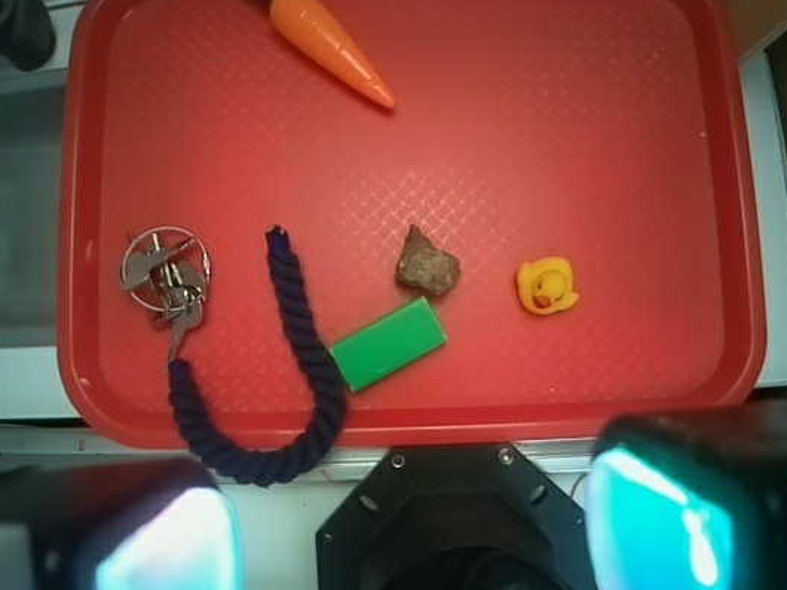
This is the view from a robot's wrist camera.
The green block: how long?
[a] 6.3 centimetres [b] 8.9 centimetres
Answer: [a] 6.3 centimetres
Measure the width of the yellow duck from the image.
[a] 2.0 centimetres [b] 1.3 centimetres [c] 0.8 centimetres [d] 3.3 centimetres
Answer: [d] 3.3 centimetres
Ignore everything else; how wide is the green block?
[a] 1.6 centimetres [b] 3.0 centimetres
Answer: [b] 3.0 centimetres
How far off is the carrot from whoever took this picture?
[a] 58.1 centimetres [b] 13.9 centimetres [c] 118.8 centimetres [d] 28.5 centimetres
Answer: [d] 28.5 centimetres
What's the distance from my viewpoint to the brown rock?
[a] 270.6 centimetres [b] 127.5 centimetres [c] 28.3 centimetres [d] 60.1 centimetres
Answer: [c] 28.3 centimetres
